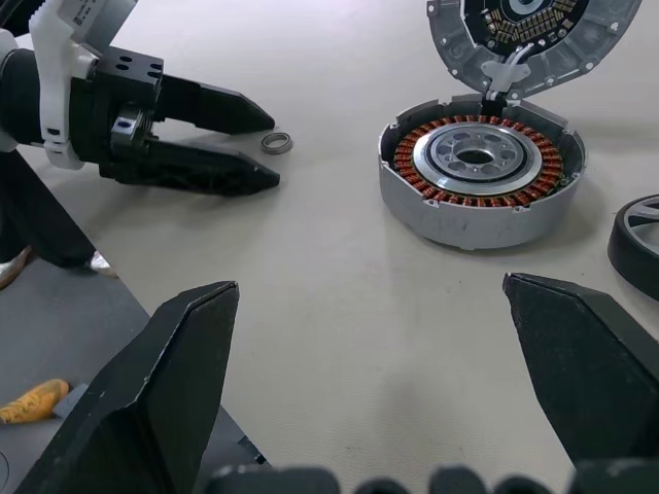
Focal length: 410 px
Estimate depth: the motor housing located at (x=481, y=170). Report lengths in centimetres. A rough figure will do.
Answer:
Along the camera's viewing axis, the motor housing located at (x=481, y=170) is 19 cm out.
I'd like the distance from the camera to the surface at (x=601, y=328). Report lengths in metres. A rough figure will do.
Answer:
The surface at (x=601, y=328) sits 0.07 m from the camera.
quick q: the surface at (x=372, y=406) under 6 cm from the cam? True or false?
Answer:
False
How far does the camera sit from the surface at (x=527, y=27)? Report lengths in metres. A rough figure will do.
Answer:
The estimated depth of the surface at (x=527, y=27) from the camera is 0.20 m.
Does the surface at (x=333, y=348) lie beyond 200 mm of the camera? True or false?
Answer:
False
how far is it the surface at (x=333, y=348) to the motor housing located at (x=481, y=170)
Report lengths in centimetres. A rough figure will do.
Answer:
The Euclidean distance from the surface at (x=333, y=348) to the motor housing located at (x=481, y=170) measures 10 cm.
